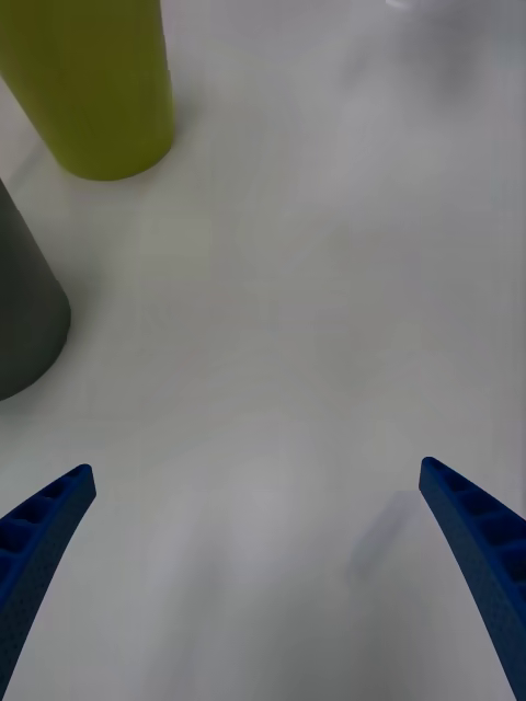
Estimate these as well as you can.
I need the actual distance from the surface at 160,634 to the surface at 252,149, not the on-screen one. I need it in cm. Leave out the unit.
51.6

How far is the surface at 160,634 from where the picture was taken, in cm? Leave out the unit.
31.0

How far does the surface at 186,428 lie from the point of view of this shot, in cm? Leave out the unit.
37.9

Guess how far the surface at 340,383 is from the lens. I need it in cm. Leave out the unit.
39.5

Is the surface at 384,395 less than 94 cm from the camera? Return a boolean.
true

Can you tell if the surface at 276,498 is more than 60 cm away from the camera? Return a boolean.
false

